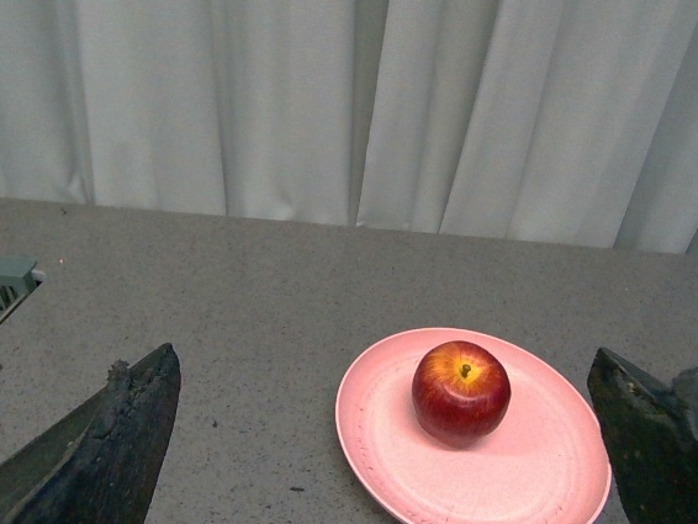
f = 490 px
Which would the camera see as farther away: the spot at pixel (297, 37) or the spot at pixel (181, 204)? spot at pixel (181, 204)
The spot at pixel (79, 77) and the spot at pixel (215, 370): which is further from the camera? spot at pixel (79, 77)
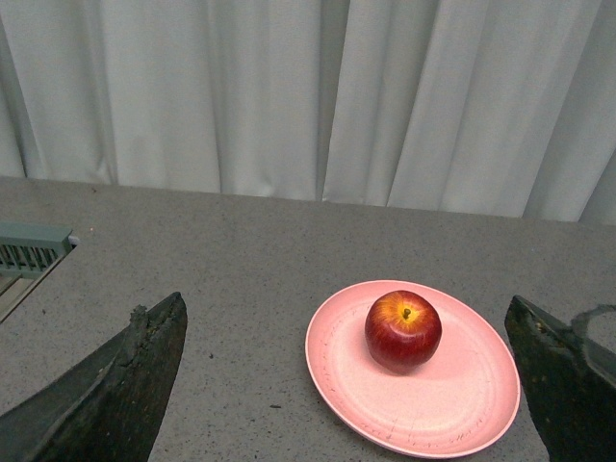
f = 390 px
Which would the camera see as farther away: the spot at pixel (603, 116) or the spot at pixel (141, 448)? spot at pixel (603, 116)
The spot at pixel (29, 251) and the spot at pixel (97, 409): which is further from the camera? spot at pixel (29, 251)
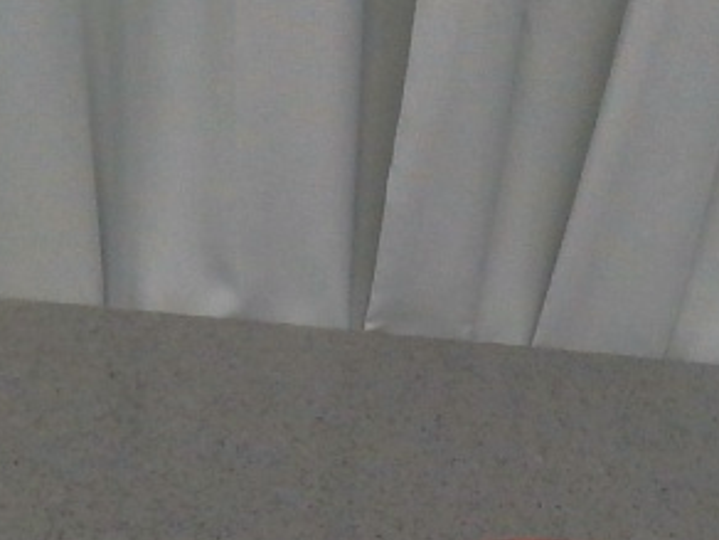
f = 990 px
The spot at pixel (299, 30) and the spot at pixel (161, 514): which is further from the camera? spot at pixel (299, 30)
